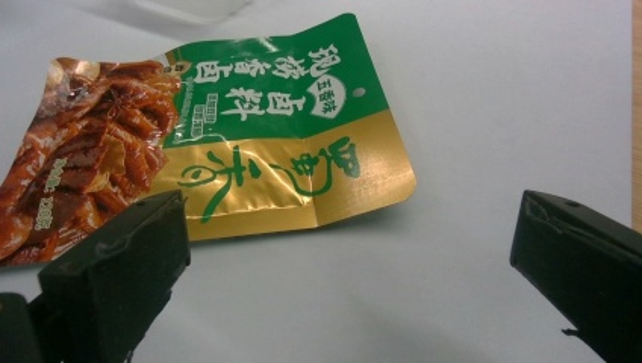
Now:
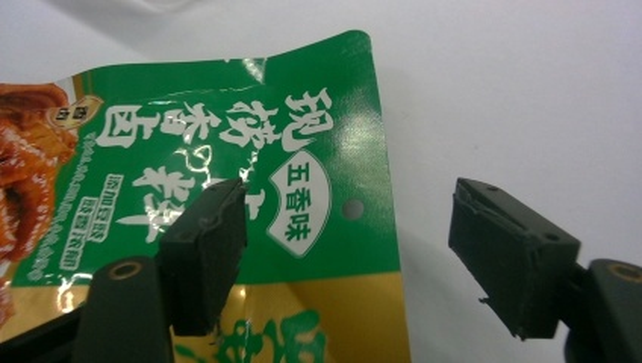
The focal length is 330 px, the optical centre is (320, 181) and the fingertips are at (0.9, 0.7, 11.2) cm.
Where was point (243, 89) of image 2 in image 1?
[280, 51]
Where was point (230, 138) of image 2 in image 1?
[279, 74]
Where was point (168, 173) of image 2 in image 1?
[246, 90]
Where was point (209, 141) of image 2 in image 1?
[266, 75]
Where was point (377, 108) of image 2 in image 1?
[365, 48]
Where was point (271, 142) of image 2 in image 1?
[303, 75]
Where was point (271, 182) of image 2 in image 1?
[308, 91]
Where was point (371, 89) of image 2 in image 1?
[360, 41]
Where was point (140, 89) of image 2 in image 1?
[214, 54]
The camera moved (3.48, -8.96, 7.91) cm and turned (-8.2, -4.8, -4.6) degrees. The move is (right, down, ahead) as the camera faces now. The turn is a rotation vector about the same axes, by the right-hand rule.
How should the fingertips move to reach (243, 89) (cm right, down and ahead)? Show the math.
Same point in image 1: (280, 51)
Lens distortion: small
With the camera's turn undone = (280, 51) rotated by (8.2, 4.8, 4.6) degrees = (319, -8)
Shift in y = -8 - 89 = -97 px
Pixels from centre = -8 - 181 = -189 px
Depth = (focal length * move down - pixels from centre * move ahead) / shift = (330 * (-8.96) - (-189) * 7.91) / (-97) = (-2956.8 - (-1494.99)) / (-97) = -1461.81 / (-97) = 15.1 cm
Right of the camera = (x - centre x) * depth / focal length = (243 - 320) * 15.1 / 330 = -3.5 cm
Down from the camera = (y - centre y) * depth / focal length = (89 - 181) * 15.1 / 330 = -4.2 cm
Offset = (right, down, depth) - fingertips = (-3.5, -4.2, 15.1) - (0.9, 0.7, 11.2) = (-4.4, -4.9, 3.9) cm
Would the fingertips close on that exact spot? no
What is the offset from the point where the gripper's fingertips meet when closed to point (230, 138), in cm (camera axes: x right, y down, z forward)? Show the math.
Same point in image 1: (279, 74)
Lens distortion: small
With the camera's turn undone = (279, 74) rotated by (8.2, 4.8, 4.6) degrees = (316, 18)
Shift in y = 18 - 138 = -120 px
Pixels from centre = 18 - 181 = -163 px
Depth = (focal length * move down - pixels from centre * move ahead) / shift = (330 * (-8.96) - (-163) * 7.91) / (-120) = (-2956.8 - (-1289.33)) / (-120) = -1667.47 / (-120) = 13.9 cm
Right of the camera = (x - centre x) * depth / focal length = (230 - 320) * 13.9 / 330 = -3.8 cm
Down from the camera = (y - centre y) * depth / focal length = (138 - 181) * 13.9 / 330 = -1.8 cm
Offset = (right, down, depth) - fingertips = (-3.8, -1.8, 13.9) - (0.9, 0.7, 11.2) = (-4.7, -2.5, 2.7) cm
Would the fingertips close on that exact spot? no
